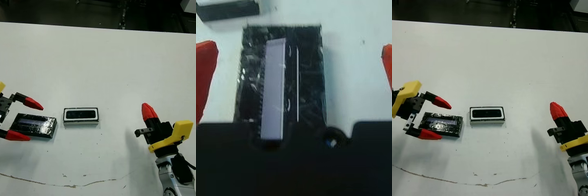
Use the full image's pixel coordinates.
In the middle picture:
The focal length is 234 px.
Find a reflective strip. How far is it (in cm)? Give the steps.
Location: (273, 86)
Edges: (263, 88), (284, 89)
Apparent span = √((284 − 263)² + (89 − 88)²) = 21 px
True span ≈ 1.2 cm
Depth = focal length × true span ÷ apparent span = 234 × 1.2 ÷ 21 = 13.4 cm
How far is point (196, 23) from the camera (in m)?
0.19
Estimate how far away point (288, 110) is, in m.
0.14
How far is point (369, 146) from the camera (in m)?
0.05
